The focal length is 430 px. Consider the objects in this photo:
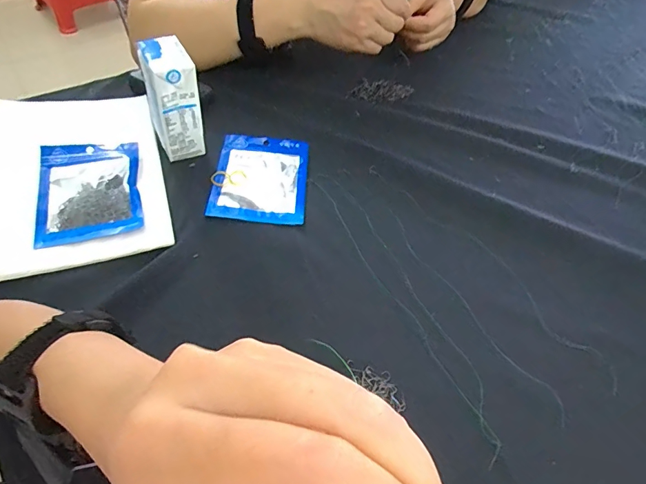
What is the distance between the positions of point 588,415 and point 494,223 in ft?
0.63

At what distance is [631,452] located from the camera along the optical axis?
0.33 metres

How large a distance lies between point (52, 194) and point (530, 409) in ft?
1.53

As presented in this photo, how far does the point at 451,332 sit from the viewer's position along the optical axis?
0.37 meters

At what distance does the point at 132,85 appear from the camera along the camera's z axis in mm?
530

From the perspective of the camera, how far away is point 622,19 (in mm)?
826

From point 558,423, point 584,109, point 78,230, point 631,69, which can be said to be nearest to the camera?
point 558,423

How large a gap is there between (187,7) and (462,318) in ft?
1.55

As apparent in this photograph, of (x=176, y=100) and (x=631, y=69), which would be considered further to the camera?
(x=631, y=69)

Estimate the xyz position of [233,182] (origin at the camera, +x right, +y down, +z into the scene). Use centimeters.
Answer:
(-9.6, -6.3, 45.3)

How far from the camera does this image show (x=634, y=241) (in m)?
0.47

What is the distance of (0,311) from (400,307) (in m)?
0.30

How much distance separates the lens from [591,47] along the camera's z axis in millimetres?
738

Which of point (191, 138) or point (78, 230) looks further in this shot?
point (191, 138)

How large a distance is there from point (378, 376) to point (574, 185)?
338 millimetres

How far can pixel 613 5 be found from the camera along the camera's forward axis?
2.837ft

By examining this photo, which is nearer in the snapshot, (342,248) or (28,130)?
(342,248)

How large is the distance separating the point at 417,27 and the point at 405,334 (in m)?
0.41

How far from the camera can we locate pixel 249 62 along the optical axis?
0.56m

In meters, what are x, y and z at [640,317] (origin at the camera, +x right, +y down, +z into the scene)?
(0.281, 0.068, 0.403)

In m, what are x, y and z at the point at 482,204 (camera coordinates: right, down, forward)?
(0.166, -0.039, 0.469)

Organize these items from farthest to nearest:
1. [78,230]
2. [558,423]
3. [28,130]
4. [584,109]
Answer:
[584,109] > [28,130] > [78,230] > [558,423]

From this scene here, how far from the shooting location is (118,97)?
0.52 m
